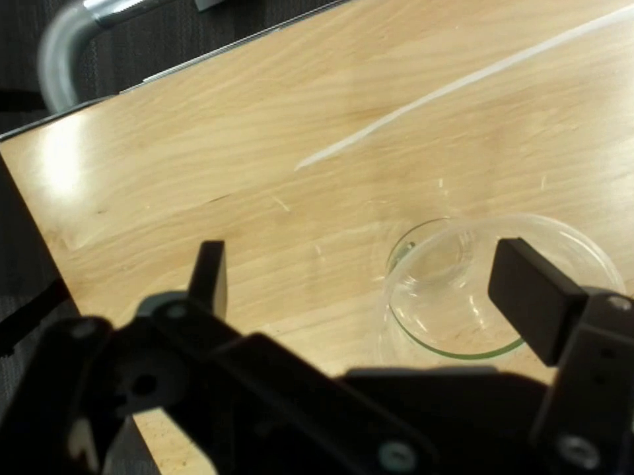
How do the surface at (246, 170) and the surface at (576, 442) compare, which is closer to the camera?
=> surface at (576, 442)
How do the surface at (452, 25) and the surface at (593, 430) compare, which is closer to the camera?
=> surface at (593, 430)
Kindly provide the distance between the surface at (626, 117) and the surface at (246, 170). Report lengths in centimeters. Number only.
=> 20.1
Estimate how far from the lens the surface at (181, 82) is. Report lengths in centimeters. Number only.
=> 26.4
